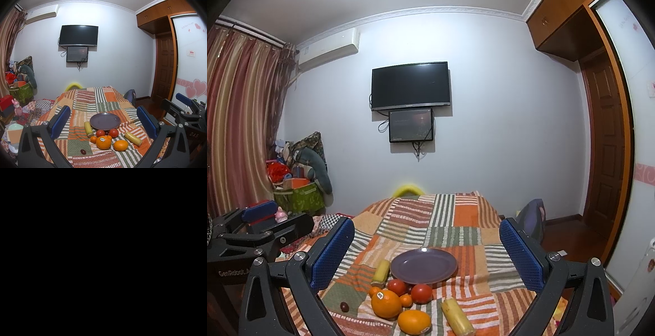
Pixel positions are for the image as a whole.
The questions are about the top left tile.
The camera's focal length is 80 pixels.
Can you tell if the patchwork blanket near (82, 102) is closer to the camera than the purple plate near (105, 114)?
no
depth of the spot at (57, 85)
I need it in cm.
138.5 cm
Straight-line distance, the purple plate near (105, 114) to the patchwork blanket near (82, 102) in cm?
24.7 cm
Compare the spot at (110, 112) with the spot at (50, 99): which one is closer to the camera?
the spot at (110, 112)
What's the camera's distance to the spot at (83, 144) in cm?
27.6 cm
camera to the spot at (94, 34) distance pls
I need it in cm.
130.6 cm
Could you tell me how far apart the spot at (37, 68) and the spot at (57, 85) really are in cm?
58.1 cm
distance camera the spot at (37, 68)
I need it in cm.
116.0 cm
